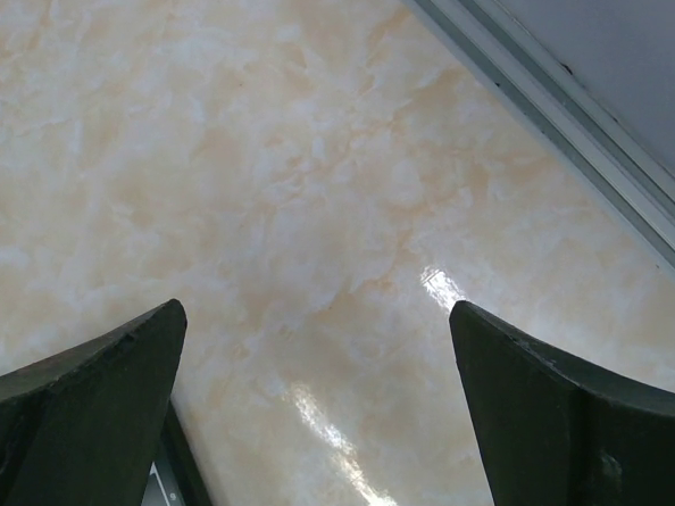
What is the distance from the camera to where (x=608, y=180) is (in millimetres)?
249

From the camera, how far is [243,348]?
0.846 ft

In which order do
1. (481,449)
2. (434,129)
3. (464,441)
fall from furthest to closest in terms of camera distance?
1. (434,129)
2. (464,441)
3. (481,449)

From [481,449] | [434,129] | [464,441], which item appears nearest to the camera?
[481,449]

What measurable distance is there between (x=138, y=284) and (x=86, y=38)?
175mm

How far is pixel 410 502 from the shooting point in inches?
9.44

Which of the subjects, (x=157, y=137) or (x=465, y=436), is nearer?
(x=465, y=436)

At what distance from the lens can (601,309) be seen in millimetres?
242

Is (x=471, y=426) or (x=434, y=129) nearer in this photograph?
(x=471, y=426)

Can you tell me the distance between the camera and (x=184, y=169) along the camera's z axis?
276mm

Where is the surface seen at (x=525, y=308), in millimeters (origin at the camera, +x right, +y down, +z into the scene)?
(103, 31, 245)

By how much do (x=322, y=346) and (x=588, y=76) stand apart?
0.213 m

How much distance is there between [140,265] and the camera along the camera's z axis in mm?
270

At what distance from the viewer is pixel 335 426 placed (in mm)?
248

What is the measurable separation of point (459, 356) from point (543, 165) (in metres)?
0.160

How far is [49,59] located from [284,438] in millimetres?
293

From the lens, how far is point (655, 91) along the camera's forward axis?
0.744 ft

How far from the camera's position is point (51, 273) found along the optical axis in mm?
275

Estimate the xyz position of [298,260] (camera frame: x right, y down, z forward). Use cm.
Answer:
(-2.3, 0.5, 26.1)

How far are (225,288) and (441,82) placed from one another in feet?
0.585

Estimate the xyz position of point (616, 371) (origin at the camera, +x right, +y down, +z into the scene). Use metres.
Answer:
(0.148, 0.063, 0.237)

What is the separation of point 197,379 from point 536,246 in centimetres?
20.8
